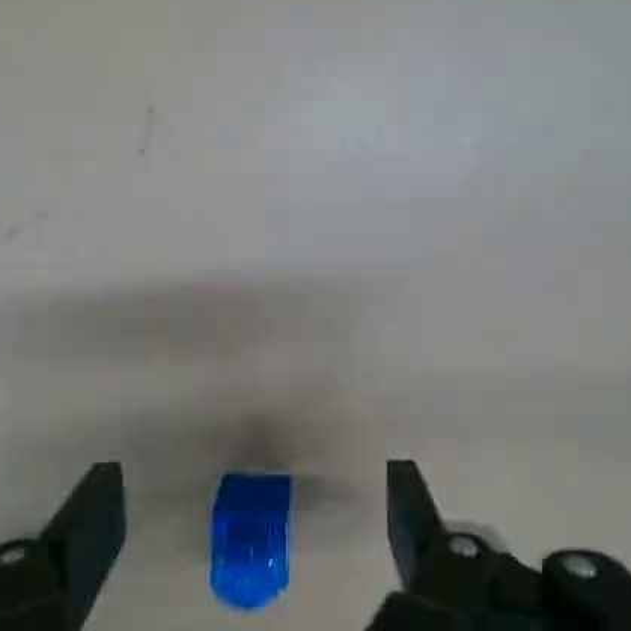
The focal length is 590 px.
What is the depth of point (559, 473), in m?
0.26
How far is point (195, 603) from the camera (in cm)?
26.2
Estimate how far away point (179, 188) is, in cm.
24.8
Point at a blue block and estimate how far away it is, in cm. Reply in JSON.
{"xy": [250, 511], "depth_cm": 22.2}
